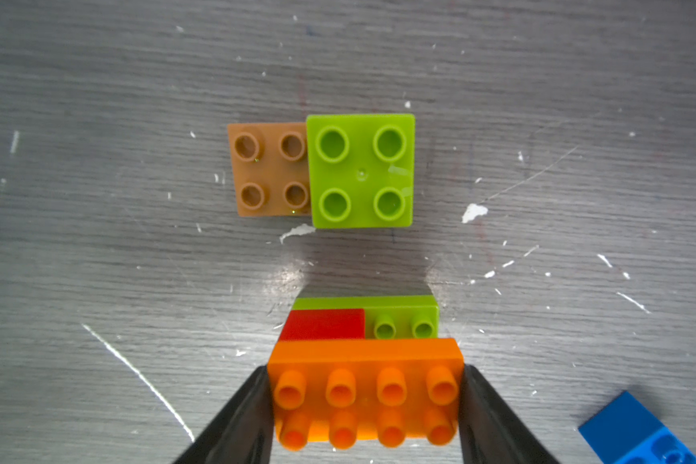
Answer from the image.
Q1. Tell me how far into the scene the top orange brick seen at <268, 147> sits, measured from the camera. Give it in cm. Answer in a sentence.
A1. In camera coordinates, the top orange brick seen at <268, 147> has a depth of 9.3 cm.

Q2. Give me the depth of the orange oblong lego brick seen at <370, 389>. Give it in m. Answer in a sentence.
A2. Relative to the camera, the orange oblong lego brick seen at <370, 389> sits at a depth of 0.086 m.

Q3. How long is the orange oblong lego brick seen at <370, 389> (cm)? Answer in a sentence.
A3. Tip to tip, the orange oblong lego brick seen at <370, 389> measures about 5.7 cm.

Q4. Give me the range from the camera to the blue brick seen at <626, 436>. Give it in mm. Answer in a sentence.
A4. The blue brick seen at <626, 436> appears at a camera distance of 125 mm.

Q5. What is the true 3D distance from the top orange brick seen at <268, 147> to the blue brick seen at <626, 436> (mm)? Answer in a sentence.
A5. The segment joining the top orange brick seen at <268, 147> and the blue brick seen at <626, 436> has a length of 196 mm.

